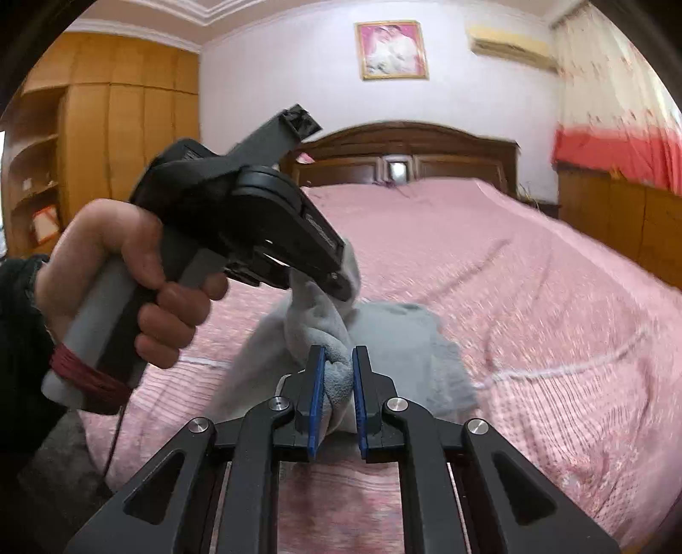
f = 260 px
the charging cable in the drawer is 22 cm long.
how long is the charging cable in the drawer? 22 cm
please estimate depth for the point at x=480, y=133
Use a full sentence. In camera coordinates, the point at x=480, y=133 has a depth of 5.5 feet.
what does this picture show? a hand holding a black and grey gripper device pinches a piece of light grey fabric on a bed with a pink cover, with another gripper's black jaws in the foreground.
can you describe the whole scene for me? it's a bedroom with a big bed covered in a pink spread, and a light grey piece of fabric is being lifted by a handheld gripper on the left. the black jaws of the camera's own gripper reach in from the bottom. behind the bed there's a wooden headboard, a framed picture and an air conditioner on the wall, with wooden cabinets to the left and a curtain to the right.
